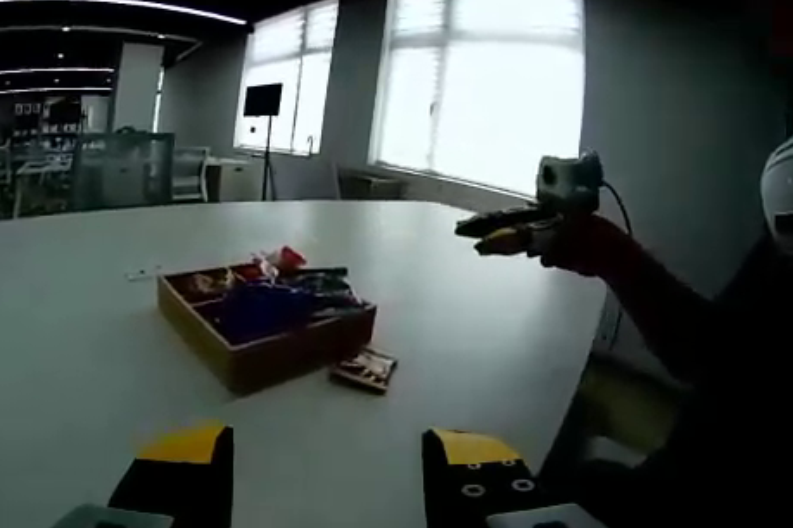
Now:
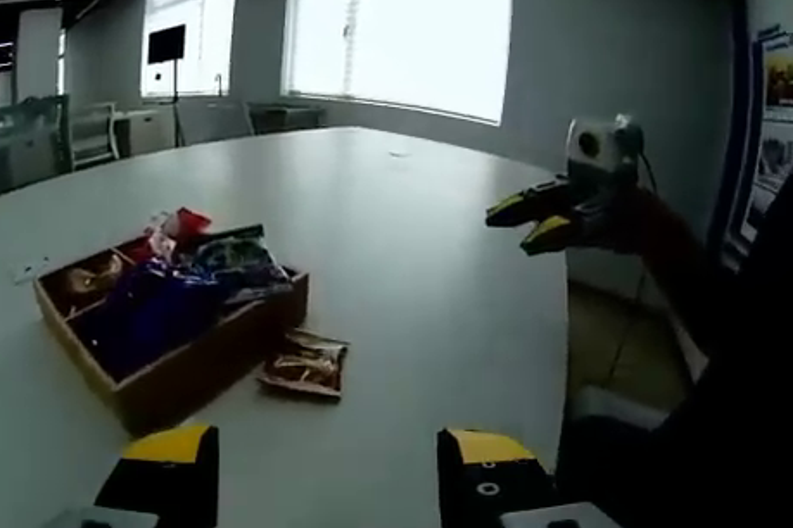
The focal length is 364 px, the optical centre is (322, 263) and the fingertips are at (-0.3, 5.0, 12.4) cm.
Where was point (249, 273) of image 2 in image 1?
[334, 298]
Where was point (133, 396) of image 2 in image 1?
[242, 360]
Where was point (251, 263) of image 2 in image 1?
[336, 292]
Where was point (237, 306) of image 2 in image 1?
[322, 318]
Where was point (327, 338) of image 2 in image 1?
[383, 354]
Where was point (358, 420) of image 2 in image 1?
[397, 416]
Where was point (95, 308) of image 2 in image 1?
[216, 302]
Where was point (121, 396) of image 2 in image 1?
[235, 356]
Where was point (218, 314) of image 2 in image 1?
[308, 321]
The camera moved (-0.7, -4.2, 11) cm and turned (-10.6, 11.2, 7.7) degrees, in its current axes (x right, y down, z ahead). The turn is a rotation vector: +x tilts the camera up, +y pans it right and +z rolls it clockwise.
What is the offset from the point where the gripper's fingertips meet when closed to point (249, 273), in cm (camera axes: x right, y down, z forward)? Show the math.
Same point in image 1: (334, 298)
Lens distortion: small
With the camera's turn undone = (334, 298) rotated by (10.6, -11.2, -7.7) degrees = (262, 233)
Parallax in y = 233 - 273 = -40 px
Pixels from centre = 233 - 263 = -30 px
Depth = (focal length · move down - pixels from centre · move ahead) / parallax = (364 · (-4.2) - (-30) · 11) / (-40) = (-1528.8 - (-330)) / (-40) = -1198.8 / (-40) = 30.0 cm
Right of the camera = (x - centre x) · depth / focal length = (249 - 322) · 30.0 / 364 = -6.0 cm
Down from the camera = (y - centre y) · depth / focal length = (273 - 263) · 30.0 / 364 = 0.8 cm
From the fingertips = (right, down, depth) - fingertips = (-6.0, 0.8, 30.0) - (-0.3, 5.0, 12.4) = (-5.7, -4.2, 17.6) cm
Would closing now pinch that exact spot? no
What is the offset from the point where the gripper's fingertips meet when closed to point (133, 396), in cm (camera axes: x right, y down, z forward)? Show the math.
Same point in image 1: (242, 360)
Lens distortion: too large to triangulate
Depth by eye ≈ 19.5 cm
Right of the camera ≈ -11.8 cm
Down from the camera ≈ 8.3 cm
From the fingertips = (right, down, depth) - fingertips = (-11.8, 8.3, 19.5) - (-0.3, 5.0, 12.4) = (-11.5, 3.3, 7.1) cm
Would closing now pinch that exact spot? no
